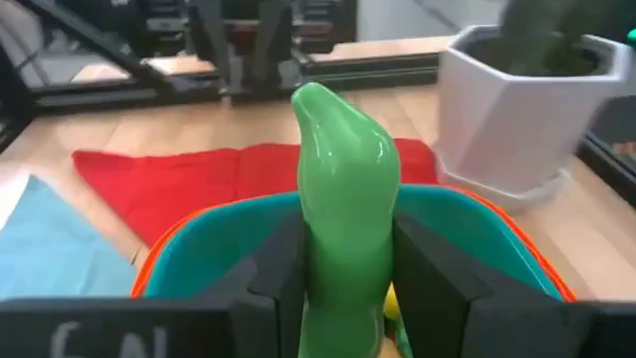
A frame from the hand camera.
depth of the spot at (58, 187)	391 millimetres.
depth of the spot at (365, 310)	93 millimetres.
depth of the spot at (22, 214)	356 millimetres.
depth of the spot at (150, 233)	333 millimetres.
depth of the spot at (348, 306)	91 millimetres.
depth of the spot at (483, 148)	320 millimetres.
